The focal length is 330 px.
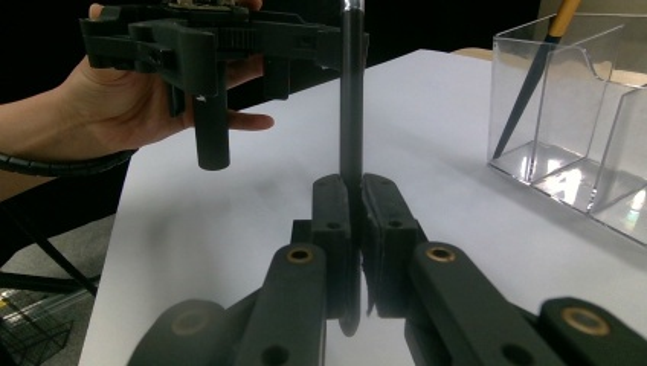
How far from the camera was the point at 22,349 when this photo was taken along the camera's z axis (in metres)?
1.119

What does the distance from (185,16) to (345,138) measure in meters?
0.146

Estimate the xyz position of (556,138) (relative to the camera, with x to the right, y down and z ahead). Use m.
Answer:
(0.142, -0.027, 0.200)

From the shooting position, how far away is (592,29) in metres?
0.208

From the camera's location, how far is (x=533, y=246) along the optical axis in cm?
19.4

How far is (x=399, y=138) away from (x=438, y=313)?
0.969ft

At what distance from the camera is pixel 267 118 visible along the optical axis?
283 mm

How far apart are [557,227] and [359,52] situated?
0.619 ft

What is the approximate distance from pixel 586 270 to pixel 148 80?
27.9 centimetres

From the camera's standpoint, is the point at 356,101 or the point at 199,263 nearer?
the point at 356,101

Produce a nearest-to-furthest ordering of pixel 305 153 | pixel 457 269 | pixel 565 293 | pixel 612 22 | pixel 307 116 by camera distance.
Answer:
pixel 457 269 → pixel 565 293 → pixel 612 22 → pixel 305 153 → pixel 307 116

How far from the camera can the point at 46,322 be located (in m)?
1.202

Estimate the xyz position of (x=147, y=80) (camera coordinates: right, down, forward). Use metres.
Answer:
(-0.112, -0.066, 0.211)

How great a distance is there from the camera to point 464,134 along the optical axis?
1.032ft

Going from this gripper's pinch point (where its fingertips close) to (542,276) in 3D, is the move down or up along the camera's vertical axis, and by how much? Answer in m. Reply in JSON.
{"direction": "down", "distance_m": 0.044}

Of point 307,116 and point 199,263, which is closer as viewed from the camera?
point 199,263

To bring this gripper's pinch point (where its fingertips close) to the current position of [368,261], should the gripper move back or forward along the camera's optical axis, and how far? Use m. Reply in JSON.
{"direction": "back", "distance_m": 0.030}

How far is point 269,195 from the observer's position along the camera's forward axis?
0.302m

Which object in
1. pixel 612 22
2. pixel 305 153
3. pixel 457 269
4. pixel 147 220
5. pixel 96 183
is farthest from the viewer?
pixel 96 183

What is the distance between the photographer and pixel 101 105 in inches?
8.17

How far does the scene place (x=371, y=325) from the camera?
17.7 centimetres

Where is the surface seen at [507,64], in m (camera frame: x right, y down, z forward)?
(0.119, -0.076, 0.212)

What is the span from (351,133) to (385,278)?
3.6 centimetres

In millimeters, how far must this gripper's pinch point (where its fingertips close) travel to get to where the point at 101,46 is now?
122

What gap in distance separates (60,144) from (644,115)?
336 mm

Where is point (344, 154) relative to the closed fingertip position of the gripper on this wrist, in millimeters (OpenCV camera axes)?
(-3, -14, -27)
